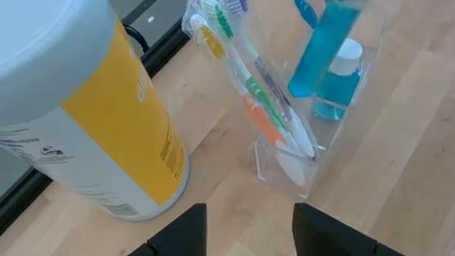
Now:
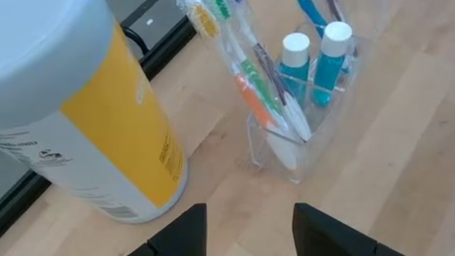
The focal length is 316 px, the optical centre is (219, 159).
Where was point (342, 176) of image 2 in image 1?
[344, 174]
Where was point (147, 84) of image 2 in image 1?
[148, 81]
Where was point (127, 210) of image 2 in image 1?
[129, 208]
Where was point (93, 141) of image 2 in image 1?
[94, 138]
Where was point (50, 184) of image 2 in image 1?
[51, 181]
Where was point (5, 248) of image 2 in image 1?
[6, 246]
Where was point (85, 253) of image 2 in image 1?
[86, 251]
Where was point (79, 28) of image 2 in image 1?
[80, 24]
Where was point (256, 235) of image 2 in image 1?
[257, 233]
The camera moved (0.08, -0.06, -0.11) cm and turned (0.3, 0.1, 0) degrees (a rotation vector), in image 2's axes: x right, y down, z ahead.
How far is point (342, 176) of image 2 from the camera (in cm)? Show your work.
Same point in image 1: (344, 174)
Lens distortion: small
Without the rotation = (344, 174) rotated by (-0.3, -0.1, 0) degrees = (343, 176)
Disparity in x = 343 − 342 = 1 px, too small to triangulate
Depth by eye ≈ 30.7 cm
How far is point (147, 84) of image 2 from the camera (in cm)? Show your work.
Same point in image 1: (148, 81)
Lens distortion: small
Without the rotation = (148, 81) rotated by (-0.3, -0.1, 0) degrees = (148, 83)
Disparity in x = 148 − 147 = 1 px, too small to triangulate
Depth by eye ≈ 23.0 cm
